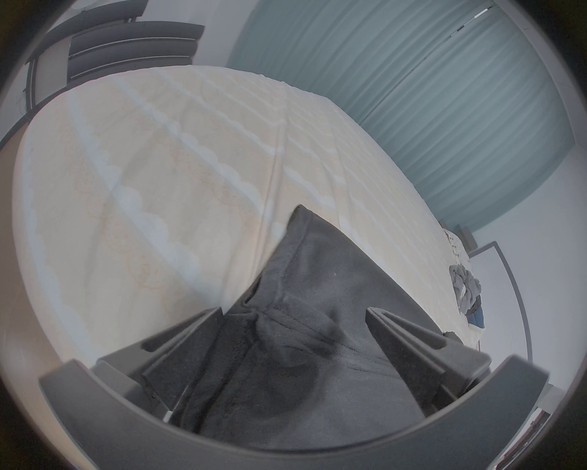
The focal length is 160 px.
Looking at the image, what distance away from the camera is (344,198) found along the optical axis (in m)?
0.217

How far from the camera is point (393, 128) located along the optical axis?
1.071 metres

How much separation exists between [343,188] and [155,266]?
0.236 metres

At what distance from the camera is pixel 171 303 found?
2.60 inches

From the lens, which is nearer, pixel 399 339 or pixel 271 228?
pixel 399 339

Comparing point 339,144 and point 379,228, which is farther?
point 339,144

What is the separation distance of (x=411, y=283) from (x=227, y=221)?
0.297 m

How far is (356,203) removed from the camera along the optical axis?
0.765ft

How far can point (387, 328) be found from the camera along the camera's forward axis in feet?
0.212

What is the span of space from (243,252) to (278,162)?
0.114m

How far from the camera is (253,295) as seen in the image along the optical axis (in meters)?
0.093

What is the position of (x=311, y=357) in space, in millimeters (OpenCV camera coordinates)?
(13, 82, 90)

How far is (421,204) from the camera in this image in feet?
2.469

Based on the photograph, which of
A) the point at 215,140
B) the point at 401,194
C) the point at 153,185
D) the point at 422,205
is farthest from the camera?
the point at 422,205

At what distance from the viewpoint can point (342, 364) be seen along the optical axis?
10.0 cm

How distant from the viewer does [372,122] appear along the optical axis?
3.688ft

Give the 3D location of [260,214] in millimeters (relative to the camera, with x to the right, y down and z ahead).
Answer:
(-26, -17, 125)

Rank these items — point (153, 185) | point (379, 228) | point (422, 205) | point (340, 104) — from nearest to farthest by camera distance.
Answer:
1. point (153, 185)
2. point (379, 228)
3. point (422, 205)
4. point (340, 104)

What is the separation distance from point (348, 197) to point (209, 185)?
18.8cm

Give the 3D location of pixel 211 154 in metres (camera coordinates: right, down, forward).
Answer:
(-0.074, -0.073, 0.125)

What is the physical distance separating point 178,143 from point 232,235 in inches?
4.03

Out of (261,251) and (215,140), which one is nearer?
(261,251)

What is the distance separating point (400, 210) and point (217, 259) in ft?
1.459
